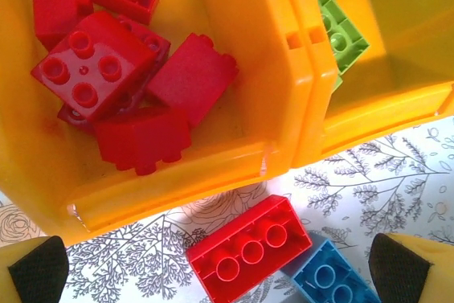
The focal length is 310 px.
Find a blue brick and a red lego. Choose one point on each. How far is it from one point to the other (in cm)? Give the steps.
Blue brick: pixel (322, 273), depth ≈ 18.0 cm
Red lego: pixel (258, 243), depth ≈ 17.0 cm
Gap across the image ≈ 4.5 cm
Depth gap = 18.0 − 17.0 = 1.0 cm
Total distance = √(gap across the image² + depth gap²) = √(4.5² + 1.0²) = 4.6 cm
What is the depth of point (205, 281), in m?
0.164
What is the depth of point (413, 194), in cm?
21.9
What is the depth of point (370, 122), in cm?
17.3
